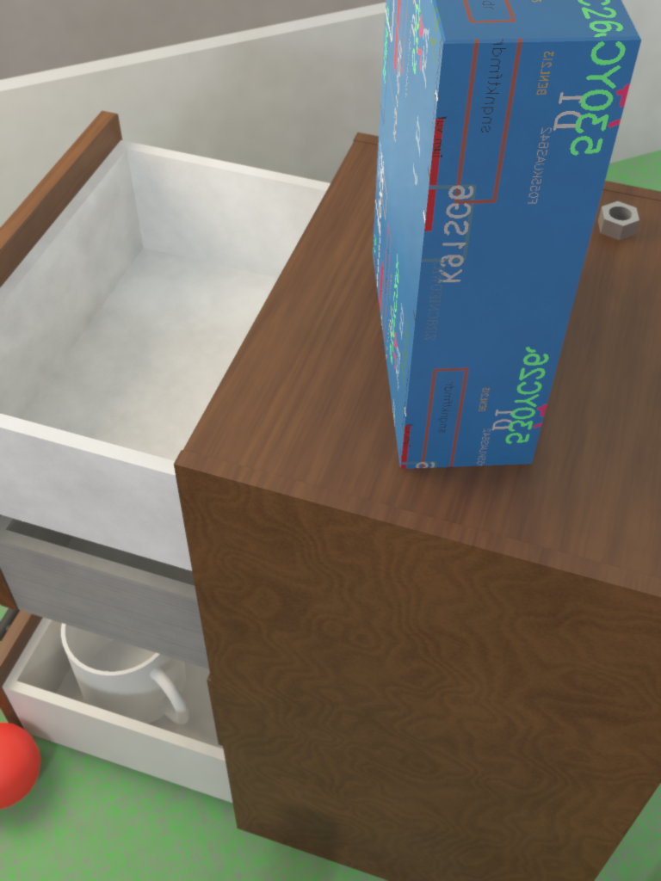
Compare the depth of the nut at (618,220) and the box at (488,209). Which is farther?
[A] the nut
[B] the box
A
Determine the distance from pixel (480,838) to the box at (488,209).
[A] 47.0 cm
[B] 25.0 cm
A
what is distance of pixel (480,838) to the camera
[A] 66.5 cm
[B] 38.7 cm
A
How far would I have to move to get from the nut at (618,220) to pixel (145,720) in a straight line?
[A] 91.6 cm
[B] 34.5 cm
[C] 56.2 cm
C
